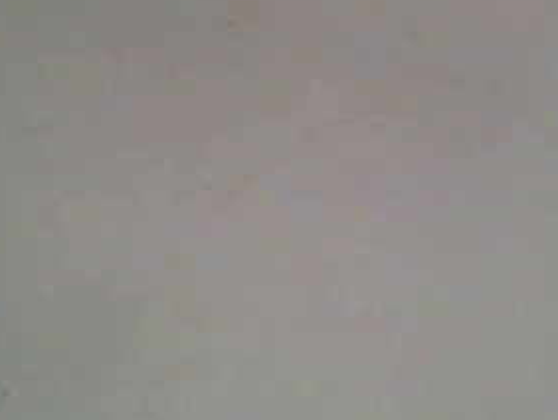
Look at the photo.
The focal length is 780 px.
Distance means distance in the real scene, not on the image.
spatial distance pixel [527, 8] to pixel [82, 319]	0.203 m.
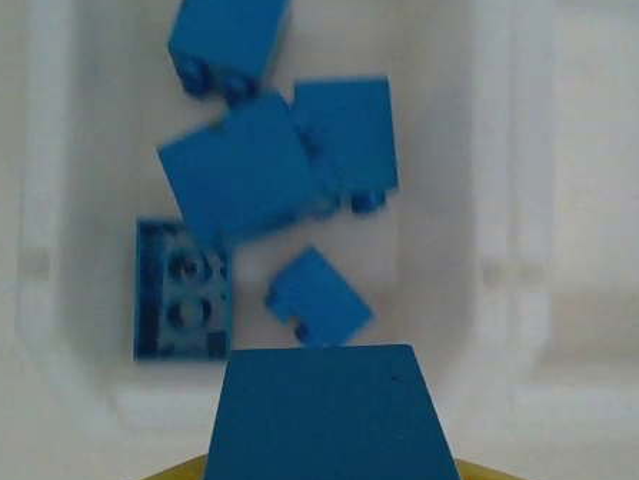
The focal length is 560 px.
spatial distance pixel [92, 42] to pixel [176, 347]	0.095 m.
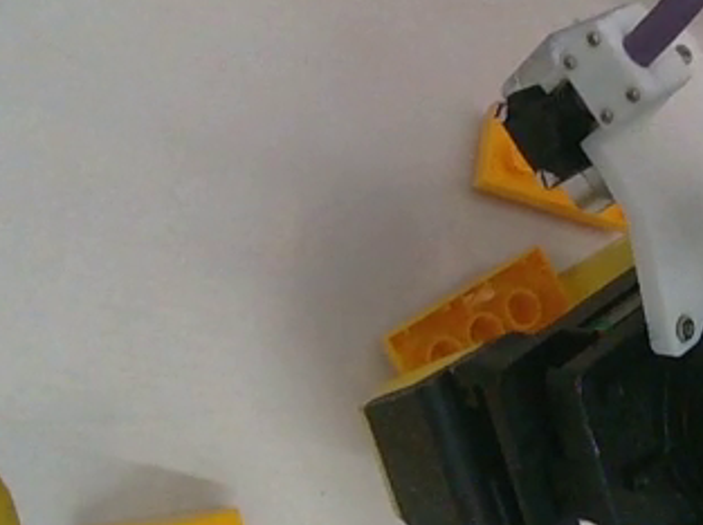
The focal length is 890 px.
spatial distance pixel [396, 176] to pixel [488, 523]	0.132 m.
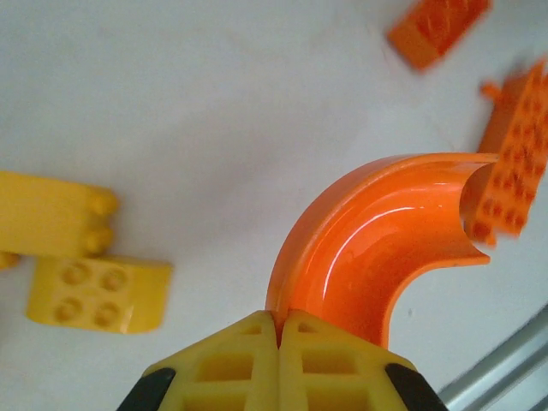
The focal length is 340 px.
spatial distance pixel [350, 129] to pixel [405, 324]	0.120 m.
